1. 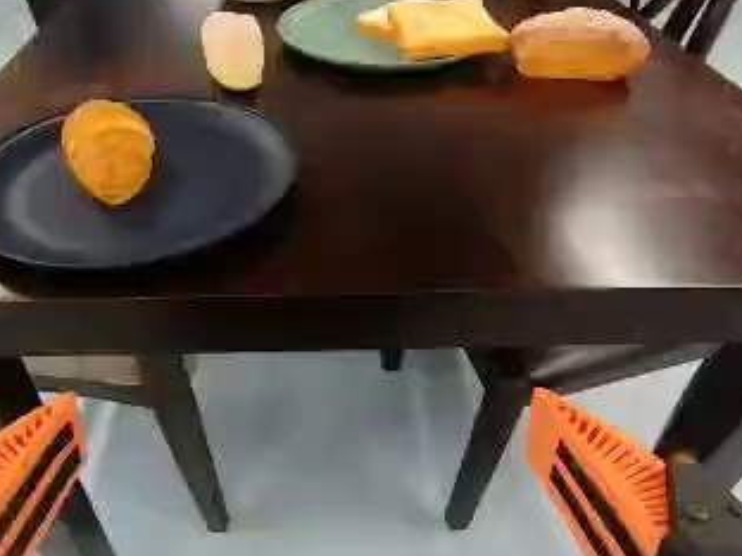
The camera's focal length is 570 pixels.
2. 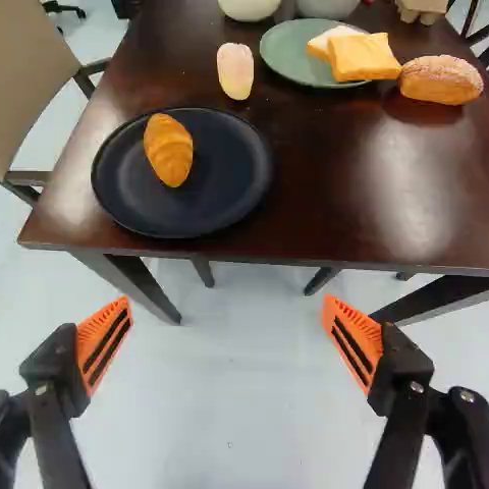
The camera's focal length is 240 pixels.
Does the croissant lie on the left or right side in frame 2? Left.
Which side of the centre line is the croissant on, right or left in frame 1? Left.
